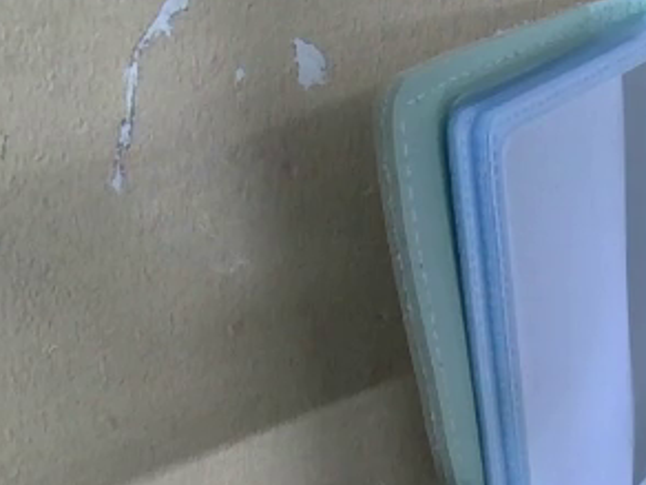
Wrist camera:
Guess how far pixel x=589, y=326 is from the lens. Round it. The depth is 6 in.
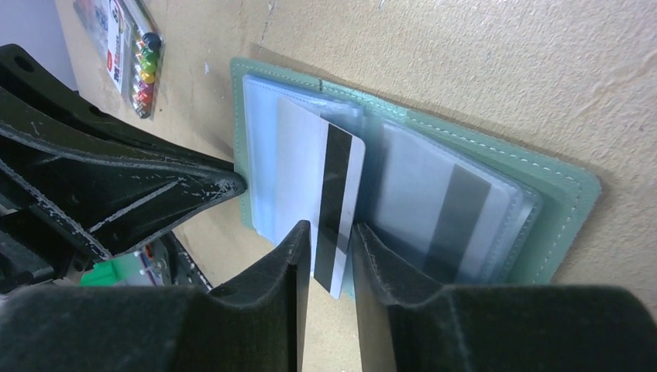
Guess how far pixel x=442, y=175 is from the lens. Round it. The depth is 4 in.
